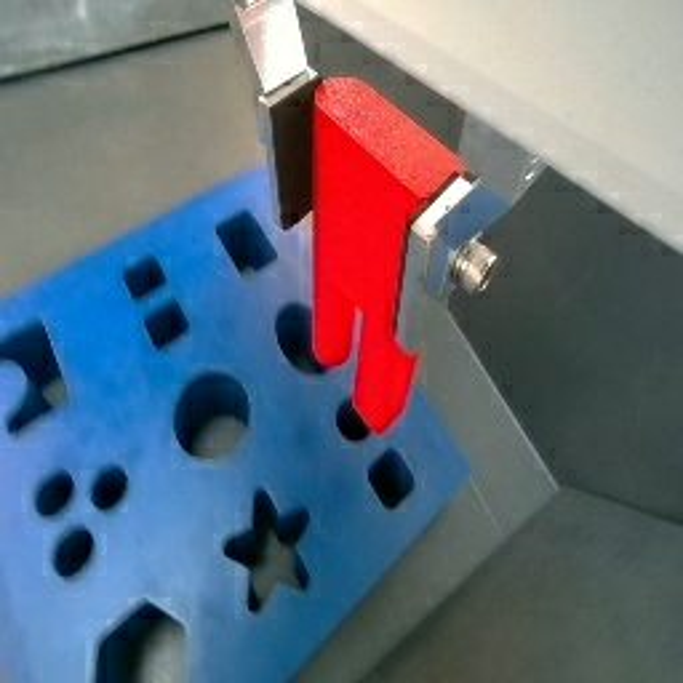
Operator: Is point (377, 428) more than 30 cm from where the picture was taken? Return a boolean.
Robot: false
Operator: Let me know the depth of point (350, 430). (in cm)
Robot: It's roughly 27.0 cm from the lens.
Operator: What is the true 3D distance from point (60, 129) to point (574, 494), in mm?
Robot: It's about 487 mm.
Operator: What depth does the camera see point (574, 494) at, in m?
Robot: Roughly 0.280 m from the viewpoint.
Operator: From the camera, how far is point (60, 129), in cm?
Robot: The camera is 38.4 cm from point (60, 129).
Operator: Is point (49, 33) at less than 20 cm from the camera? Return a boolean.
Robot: false
